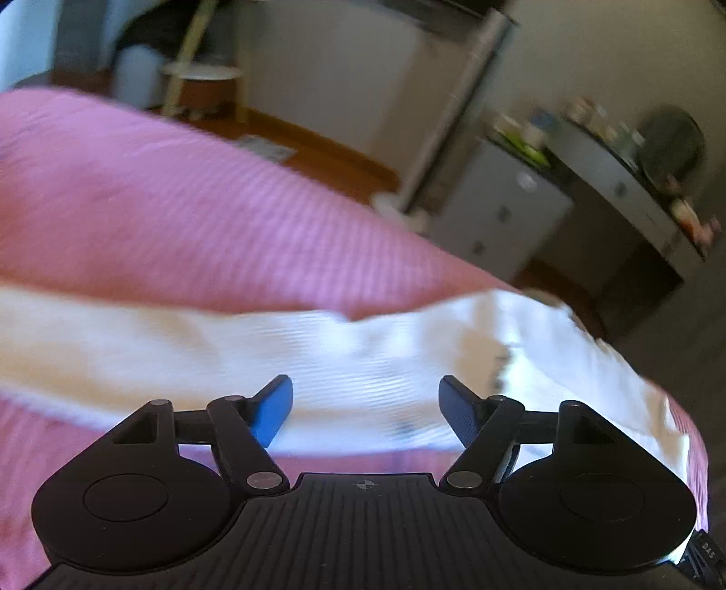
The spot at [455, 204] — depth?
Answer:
119.9 cm
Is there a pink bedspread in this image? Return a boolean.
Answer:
true
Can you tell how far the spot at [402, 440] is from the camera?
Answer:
18.5 cm
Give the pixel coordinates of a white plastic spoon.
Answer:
not in frame
